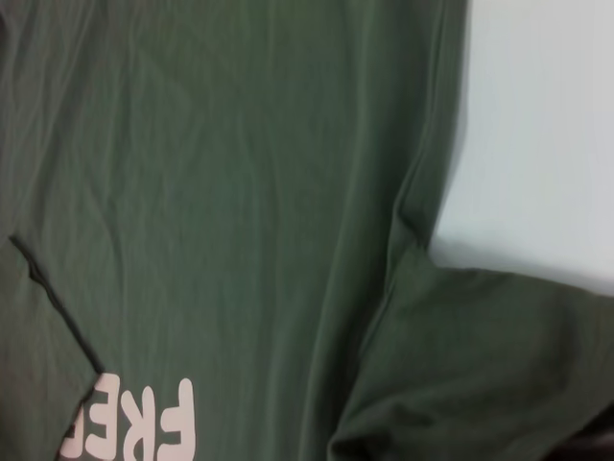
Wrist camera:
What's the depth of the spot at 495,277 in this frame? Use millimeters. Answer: 208 millimeters
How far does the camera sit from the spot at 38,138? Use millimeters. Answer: 492 millimeters
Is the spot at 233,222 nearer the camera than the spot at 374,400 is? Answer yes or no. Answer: no
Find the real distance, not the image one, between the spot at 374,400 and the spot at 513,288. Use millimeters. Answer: 71 millimeters
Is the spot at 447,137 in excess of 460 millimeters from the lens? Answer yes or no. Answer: no
